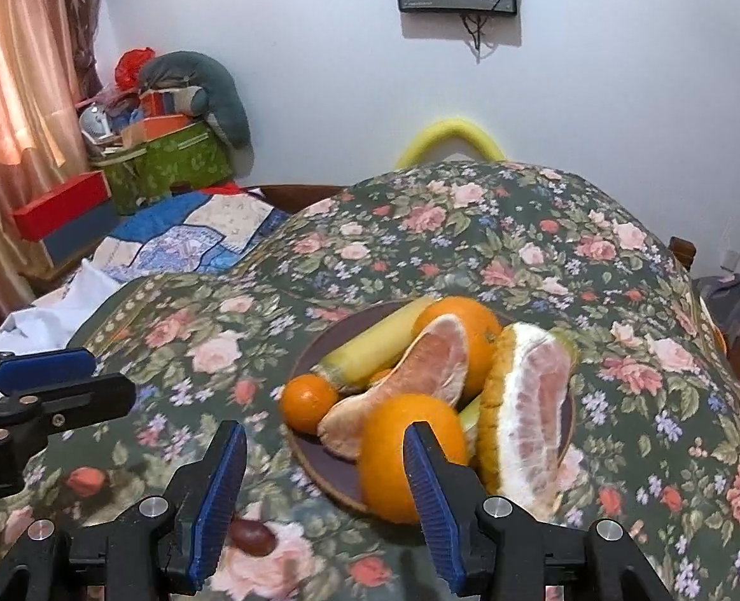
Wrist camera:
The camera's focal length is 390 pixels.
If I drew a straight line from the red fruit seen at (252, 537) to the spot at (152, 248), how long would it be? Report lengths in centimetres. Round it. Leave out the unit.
84
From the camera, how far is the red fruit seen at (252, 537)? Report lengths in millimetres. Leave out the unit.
175
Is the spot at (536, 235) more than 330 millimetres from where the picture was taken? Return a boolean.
true
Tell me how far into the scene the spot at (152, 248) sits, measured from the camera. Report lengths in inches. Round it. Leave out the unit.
33
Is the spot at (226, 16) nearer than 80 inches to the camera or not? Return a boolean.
true
